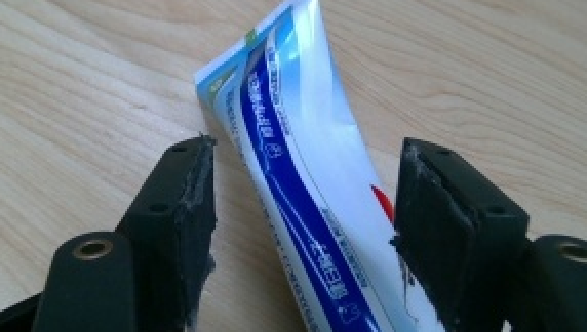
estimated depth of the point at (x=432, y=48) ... 20.4 centimeters
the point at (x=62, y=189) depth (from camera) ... 14.4 centimeters
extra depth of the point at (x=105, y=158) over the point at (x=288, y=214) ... 3.1 centimeters
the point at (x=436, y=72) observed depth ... 19.8 centimeters
